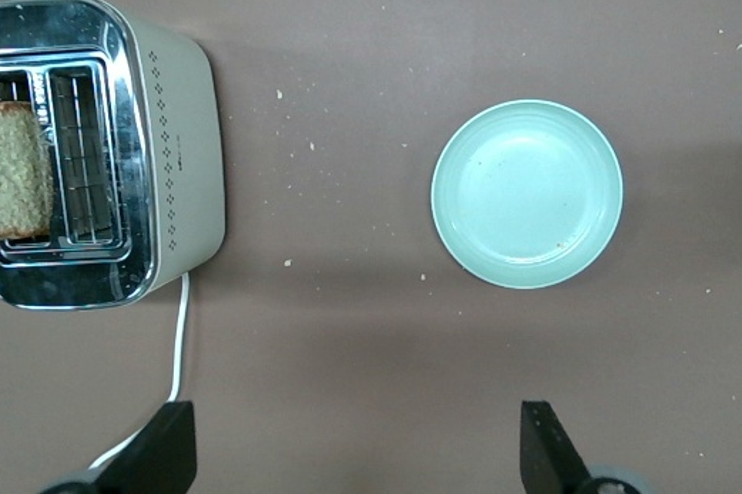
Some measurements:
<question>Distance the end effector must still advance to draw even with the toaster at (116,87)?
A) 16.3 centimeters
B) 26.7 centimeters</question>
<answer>B</answer>
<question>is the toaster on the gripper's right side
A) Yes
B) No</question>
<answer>B</answer>
